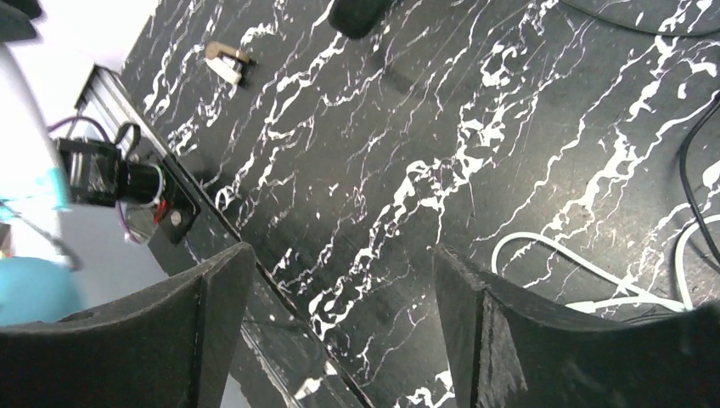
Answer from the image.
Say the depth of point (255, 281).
457 mm
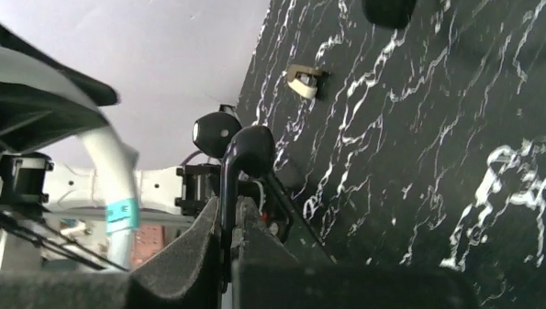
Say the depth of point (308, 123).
584 mm
